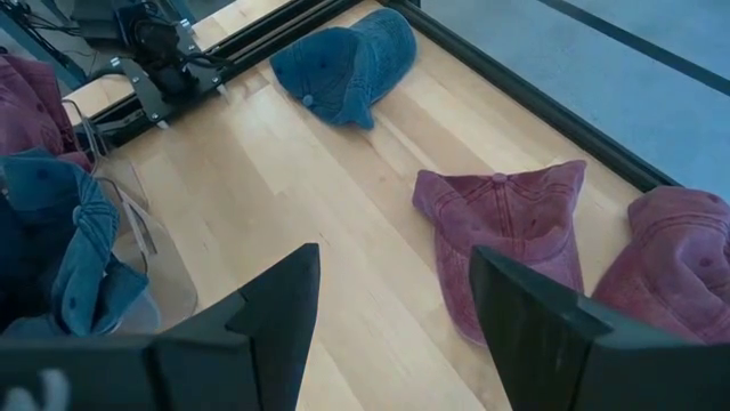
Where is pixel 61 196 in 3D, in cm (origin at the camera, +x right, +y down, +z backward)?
(-27.9, -0.7, -33.8)

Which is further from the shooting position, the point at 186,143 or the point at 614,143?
the point at 186,143

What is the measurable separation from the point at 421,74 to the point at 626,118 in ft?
4.440

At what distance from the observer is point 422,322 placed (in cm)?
38.6

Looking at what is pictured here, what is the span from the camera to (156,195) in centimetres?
52.2

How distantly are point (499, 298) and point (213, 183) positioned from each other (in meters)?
0.493

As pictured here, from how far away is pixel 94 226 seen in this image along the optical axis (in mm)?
291

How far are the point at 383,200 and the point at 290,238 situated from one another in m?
0.125

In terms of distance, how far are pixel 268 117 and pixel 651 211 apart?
1.610ft

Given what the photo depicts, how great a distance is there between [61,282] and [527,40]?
6.531 feet

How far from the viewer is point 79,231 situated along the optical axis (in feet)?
0.930

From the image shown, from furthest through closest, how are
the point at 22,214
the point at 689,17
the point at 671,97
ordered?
the point at 689,17, the point at 671,97, the point at 22,214

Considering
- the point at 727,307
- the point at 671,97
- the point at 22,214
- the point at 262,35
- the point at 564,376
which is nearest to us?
the point at 564,376

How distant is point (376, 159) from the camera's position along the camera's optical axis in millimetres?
491

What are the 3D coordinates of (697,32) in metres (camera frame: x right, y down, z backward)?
(1.473, -0.758, -1.621)

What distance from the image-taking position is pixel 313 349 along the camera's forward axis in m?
0.391

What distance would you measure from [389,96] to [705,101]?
5.332 ft

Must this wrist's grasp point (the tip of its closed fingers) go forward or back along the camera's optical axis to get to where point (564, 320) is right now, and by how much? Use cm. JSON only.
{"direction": "back", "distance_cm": 4.3}

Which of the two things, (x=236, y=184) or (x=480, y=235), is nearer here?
(x=480, y=235)

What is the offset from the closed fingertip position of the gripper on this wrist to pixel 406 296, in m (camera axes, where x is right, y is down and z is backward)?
(0.036, 0.081, -0.292)

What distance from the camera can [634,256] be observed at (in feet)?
1.170

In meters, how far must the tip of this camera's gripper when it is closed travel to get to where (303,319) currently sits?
0.036

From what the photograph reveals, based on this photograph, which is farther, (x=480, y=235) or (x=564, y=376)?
(x=480, y=235)

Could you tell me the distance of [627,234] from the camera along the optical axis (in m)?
0.394

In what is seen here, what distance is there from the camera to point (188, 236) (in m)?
0.482

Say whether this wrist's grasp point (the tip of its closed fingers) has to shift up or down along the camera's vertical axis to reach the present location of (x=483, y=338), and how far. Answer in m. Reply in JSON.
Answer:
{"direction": "down", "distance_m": 0.107}

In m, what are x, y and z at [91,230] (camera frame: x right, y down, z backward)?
(-0.214, 0.020, -0.289)
